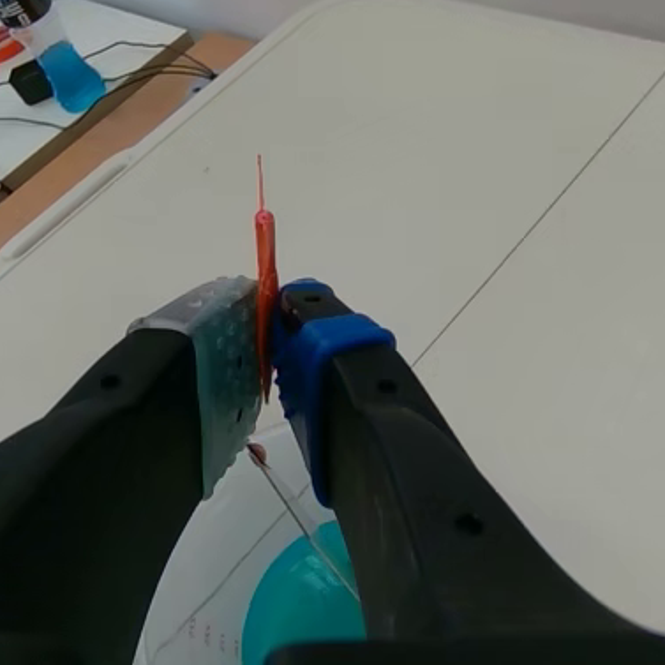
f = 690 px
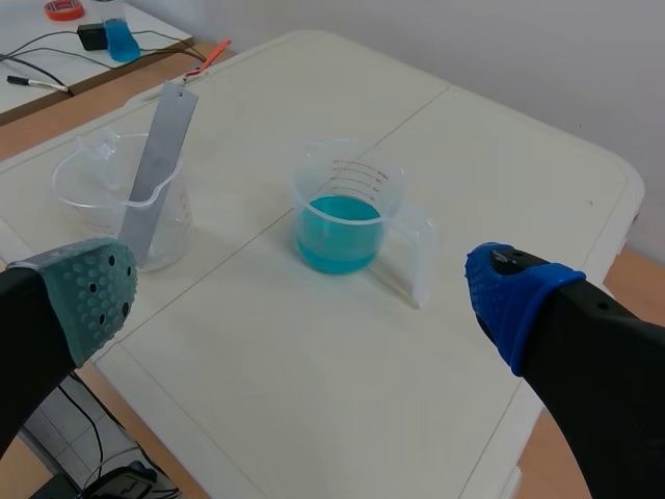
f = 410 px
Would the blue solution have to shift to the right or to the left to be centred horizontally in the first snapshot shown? Right
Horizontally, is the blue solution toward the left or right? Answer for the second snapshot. Left
